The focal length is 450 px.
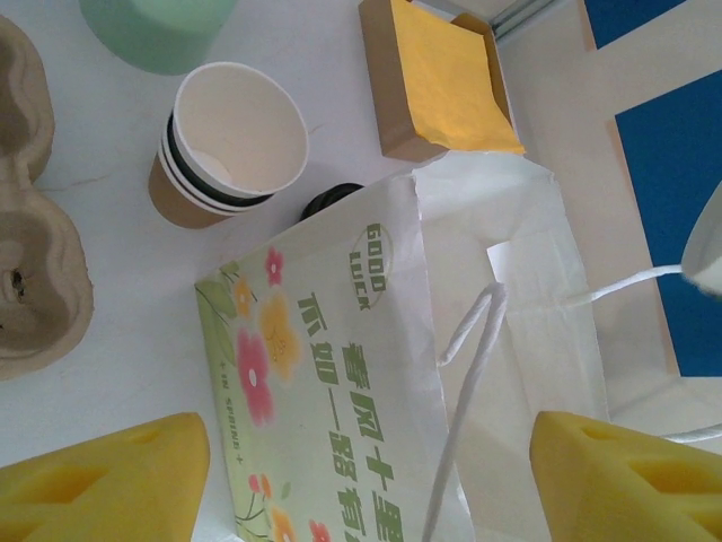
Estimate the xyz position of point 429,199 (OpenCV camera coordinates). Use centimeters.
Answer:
(3.5, -3.7, 23.2)

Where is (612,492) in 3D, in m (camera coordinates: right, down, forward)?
(0.037, 0.033, 0.065)

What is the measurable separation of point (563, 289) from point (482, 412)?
0.099 m

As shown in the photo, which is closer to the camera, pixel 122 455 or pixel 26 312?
pixel 122 455

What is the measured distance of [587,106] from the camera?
728mm

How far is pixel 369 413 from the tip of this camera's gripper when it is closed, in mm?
96

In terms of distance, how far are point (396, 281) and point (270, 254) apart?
0.349 feet

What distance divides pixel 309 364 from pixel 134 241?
0.685ft

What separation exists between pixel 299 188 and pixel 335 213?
27.0 cm

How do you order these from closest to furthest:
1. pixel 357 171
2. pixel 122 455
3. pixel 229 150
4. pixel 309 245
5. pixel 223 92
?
pixel 122 455 → pixel 309 245 → pixel 223 92 → pixel 229 150 → pixel 357 171

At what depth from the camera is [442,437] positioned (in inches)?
6.09

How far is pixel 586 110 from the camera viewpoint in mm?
731

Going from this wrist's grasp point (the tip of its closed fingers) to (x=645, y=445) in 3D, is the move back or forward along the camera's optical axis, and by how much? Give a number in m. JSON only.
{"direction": "back", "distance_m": 0.020}

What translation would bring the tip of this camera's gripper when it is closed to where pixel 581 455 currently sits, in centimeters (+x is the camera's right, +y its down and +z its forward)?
(3.5, -0.4, -2.0)

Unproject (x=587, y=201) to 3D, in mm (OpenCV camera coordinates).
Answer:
(380, -116, 743)

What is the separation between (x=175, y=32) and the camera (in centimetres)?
33.9

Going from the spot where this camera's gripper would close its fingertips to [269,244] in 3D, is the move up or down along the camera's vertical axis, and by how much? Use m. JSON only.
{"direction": "up", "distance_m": 0.049}

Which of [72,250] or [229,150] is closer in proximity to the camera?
[72,250]

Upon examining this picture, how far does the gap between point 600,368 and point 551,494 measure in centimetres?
16.5

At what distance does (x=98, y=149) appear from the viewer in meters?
0.343

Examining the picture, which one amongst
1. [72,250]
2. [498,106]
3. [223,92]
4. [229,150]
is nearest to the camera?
[72,250]

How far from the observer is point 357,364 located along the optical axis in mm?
188

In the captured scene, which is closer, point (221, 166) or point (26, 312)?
point (26, 312)

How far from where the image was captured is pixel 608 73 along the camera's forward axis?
699 mm

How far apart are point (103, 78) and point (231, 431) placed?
0.299 meters

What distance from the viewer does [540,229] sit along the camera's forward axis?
24.1 centimetres

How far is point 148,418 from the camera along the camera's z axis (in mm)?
330
